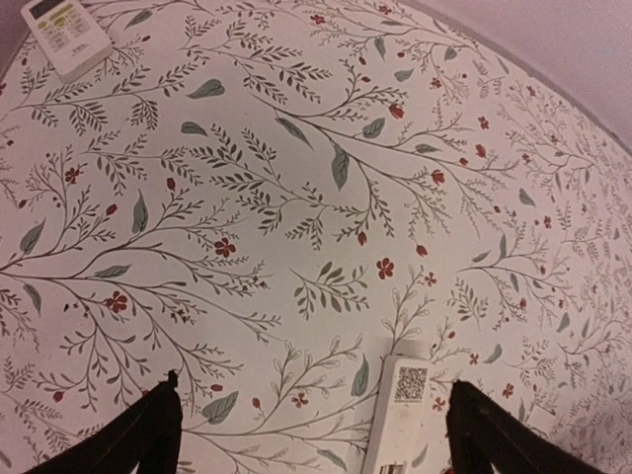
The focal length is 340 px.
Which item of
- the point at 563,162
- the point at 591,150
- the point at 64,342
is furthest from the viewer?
the point at 591,150

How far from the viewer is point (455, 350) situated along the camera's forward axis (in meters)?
0.27

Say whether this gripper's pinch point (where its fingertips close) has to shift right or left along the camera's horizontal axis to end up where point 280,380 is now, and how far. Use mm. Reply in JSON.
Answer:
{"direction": "left", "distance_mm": 24}

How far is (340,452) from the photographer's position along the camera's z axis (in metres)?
0.23

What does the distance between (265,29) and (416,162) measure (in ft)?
0.63

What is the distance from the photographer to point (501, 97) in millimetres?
354

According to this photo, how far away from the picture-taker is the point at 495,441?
0.06 m

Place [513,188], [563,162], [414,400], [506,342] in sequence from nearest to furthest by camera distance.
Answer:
[414,400], [506,342], [513,188], [563,162]

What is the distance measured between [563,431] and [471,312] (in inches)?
9.96

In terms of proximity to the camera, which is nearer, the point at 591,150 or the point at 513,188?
the point at 513,188

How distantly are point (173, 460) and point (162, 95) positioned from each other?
0.26m

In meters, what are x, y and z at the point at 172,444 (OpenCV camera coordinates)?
(-0.043, 0.064, 0.082)

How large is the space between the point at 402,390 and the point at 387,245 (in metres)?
0.12

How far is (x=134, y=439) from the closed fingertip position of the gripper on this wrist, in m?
0.05

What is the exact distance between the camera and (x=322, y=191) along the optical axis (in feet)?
0.88

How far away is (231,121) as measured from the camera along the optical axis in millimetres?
257

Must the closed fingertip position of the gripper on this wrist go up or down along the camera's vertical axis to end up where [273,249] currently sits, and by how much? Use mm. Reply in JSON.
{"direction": "up", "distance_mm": 40}

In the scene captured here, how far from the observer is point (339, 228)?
10.43 inches

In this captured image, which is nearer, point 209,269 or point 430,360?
point 209,269

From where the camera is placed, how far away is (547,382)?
0.986 feet

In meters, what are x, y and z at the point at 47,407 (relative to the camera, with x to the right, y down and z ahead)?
(-0.204, 0.134, 0.179)

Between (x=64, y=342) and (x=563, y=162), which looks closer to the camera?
(x=64, y=342)

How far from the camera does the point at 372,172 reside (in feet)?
0.93

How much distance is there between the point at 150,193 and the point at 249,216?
78mm

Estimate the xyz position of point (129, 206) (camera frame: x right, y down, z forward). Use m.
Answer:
(-0.136, -0.019, 0.225)

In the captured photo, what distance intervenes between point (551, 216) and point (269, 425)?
38.1 centimetres

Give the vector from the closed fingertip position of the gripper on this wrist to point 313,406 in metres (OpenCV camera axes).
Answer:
(0.000, 0.081, 0.141)
